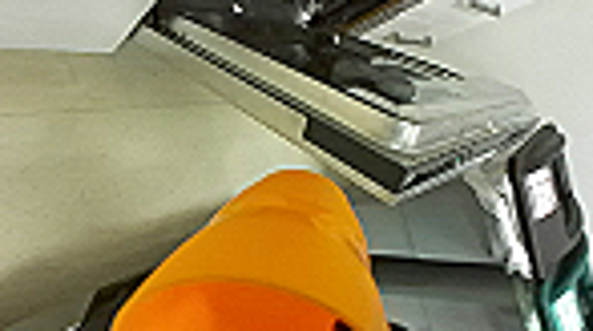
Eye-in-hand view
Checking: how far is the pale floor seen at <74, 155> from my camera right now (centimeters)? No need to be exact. 81 cm.
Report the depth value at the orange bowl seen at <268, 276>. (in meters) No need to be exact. 0.11 m.
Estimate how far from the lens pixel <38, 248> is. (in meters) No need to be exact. 0.74 m.
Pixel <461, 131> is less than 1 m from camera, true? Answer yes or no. Yes.
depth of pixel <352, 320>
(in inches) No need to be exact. 4 in.
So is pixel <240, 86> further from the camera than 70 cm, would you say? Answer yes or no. No.
